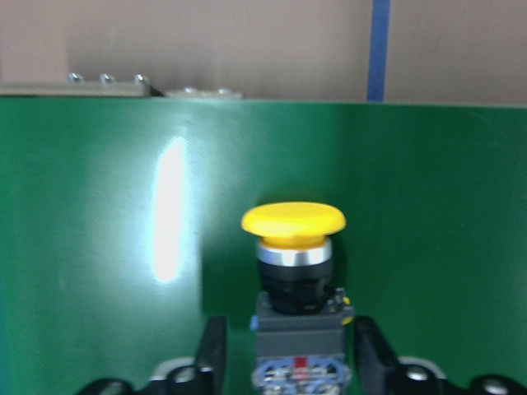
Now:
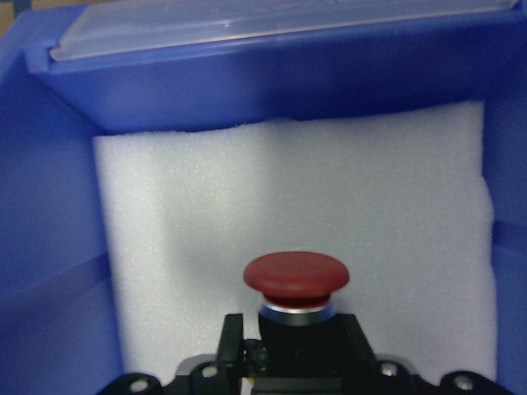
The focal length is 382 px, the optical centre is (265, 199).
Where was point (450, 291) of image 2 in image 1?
out of view
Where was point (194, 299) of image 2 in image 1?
out of view
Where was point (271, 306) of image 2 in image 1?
moved
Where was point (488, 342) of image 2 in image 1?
out of view
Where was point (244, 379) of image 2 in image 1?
on the gripper
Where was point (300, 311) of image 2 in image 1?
moved
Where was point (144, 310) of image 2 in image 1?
out of view
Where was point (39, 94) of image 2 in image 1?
out of view
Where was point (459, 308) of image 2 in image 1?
out of view
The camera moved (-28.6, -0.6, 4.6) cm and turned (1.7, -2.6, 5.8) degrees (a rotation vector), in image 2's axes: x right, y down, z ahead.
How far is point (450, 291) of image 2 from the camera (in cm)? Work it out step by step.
Same point in image 1: out of view, so can't triangulate
Depth ≈ 17.0 cm
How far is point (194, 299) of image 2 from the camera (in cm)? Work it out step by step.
Same point in image 1: out of view, so can't triangulate
Depth ≈ 17.6 cm
